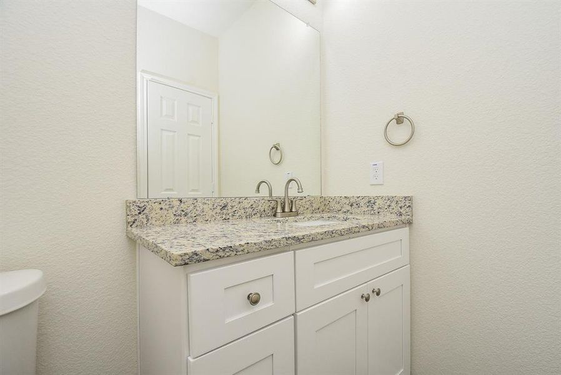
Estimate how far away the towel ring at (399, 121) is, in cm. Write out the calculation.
Opposite edges: (399, 112), (399, 146)
Physical size ≈ 16.6 cm
Size in pixels = 146 − 112 = 34 px
Focal length ≈ 250 px
Depth = focal length × physical size ÷ size in pixels = 250 × 16.6 ÷ 34 = 122.1 cm
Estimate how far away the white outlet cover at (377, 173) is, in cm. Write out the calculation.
Opposite edges: (376, 162), (376, 185)
Physical size ≈ 12.1 cm
Size in pixels = 185 − 162 = 23 px
Depth = focal length × physical size ÷ size in pixels = 250 × 12.1 ÷ 23 = 131.5 cm
